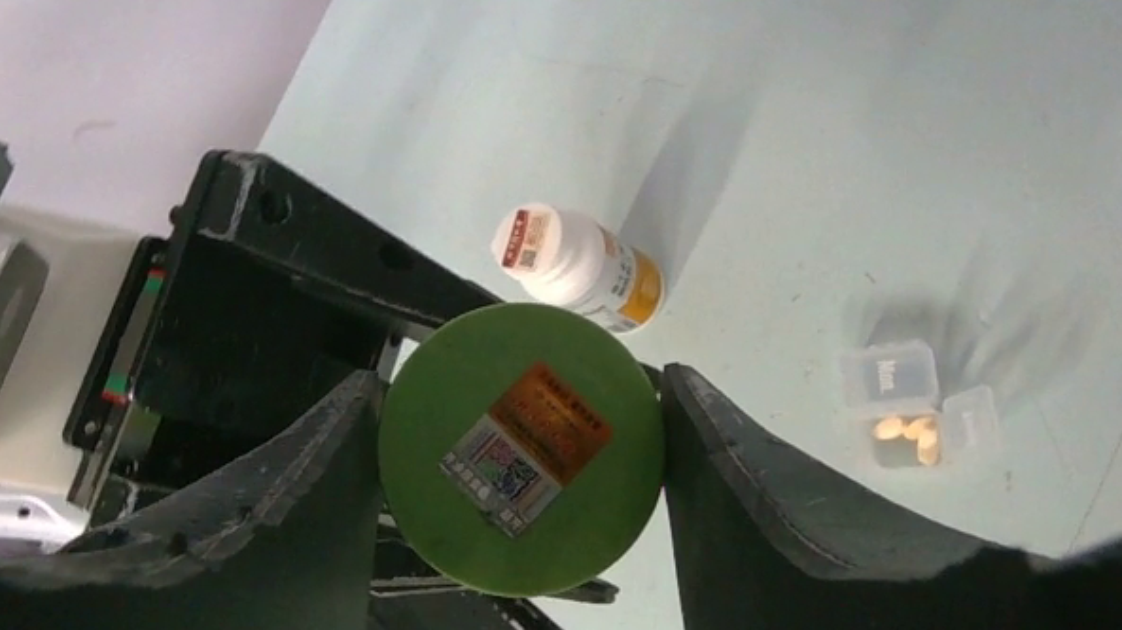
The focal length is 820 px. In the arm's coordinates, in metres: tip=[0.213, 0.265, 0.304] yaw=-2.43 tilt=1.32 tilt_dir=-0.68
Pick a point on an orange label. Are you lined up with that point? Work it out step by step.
Orange label: pixel (559, 430)
Where the gripper would land, going straight down: (526, 386)
Offset right in the image ≈ 0.016 m
Offset up in the image ≈ -0.012 m
Image right, in the arm's axes = (cos(yaw), sin(yaw)) = (cos(-2.43), sin(-2.43)) = (-0.757, -0.653)
Image up, in the arm's axes = (-sin(yaw), cos(yaw)) = (0.653, -0.757)
Move = offset right × image right + offset up × image up = 0.016 × (-0.757, -0.653) + (-0.012) × (0.653, -0.757) = (-0.020, -0.001) m
Target = tip + move = (0.213, 0.265) + (-0.020, -0.001) = (0.193, 0.264) m
Length of the move = √((-0.020)² + (-0.001)²) = 0.02002 m
Lined up (within 0.02 m)? 0.02002 ≥ 0.02, so no
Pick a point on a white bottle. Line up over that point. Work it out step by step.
White bottle: pixel (564, 256)
Where the gripper would land, going straight down: (526, 386)
Offset right in the image ≈ -0.110 m, after correcting for the viewing angle (in raw pixels, the point is right of the landing spot)
Offset up in the image ≈ 0.122 m
Image right, in the arm's axes = (cos(yaw), sin(yaw)) = (cos(-2.43), sin(-2.43)) = (-0.757, -0.653)
Image up, in the arm's axes = (-sin(yaw), cos(yaw)) = (0.653, -0.757)
Move = offset right × image right + offset up × image up = -0.110 × (-0.757, -0.653) + 0.122 × (0.653, -0.757) = (0.163, -0.021) m
Target = tip + move = (0.213, 0.265) + (0.163, -0.021) = (0.376, 0.244) m
Length of the move = √(0.163² + (-0.021)²) = 0.164 m
Lined up to begin with (within 0.02 m)? 0.164 ≥ 0.02, so no
